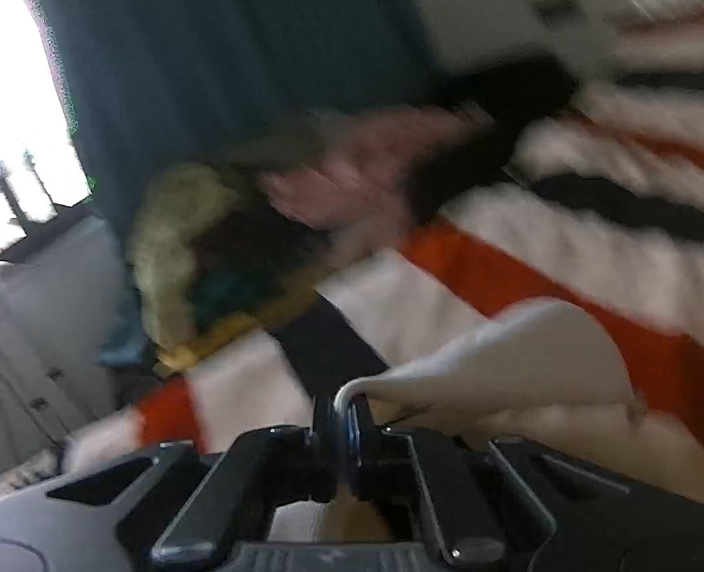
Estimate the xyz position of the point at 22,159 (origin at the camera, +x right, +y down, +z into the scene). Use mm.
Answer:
(-1179, -459, 1480)

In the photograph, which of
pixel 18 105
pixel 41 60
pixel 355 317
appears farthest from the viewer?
pixel 18 105

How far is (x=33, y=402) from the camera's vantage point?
1386mm

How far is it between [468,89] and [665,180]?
1.330 meters

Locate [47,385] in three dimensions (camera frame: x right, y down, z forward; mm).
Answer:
(-1030, 338, 1452)

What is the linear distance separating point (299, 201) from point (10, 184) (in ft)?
3.690

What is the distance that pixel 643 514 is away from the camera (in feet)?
0.193

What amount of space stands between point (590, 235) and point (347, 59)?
1474 millimetres

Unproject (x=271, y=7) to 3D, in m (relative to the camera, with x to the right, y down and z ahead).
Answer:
(-0.280, -0.995, 1.579)

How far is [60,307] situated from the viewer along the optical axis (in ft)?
4.878

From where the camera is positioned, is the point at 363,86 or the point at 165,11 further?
the point at 363,86

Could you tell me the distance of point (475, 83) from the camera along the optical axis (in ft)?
5.534

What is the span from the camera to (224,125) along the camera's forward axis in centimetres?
157.7

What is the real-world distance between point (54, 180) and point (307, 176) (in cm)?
97.3

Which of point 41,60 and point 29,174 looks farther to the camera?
point 29,174

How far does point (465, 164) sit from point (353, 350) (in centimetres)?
73.7

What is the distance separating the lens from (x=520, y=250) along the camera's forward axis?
1.845ft

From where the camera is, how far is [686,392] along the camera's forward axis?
298 millimetres

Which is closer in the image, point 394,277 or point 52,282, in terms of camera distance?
point 394,277

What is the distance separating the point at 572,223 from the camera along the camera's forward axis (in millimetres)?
560

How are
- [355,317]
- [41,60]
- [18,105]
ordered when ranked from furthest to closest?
[18,105] → [41,60] → [355,317]

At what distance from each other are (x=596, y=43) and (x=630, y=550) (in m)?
1.566

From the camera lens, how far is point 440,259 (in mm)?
613
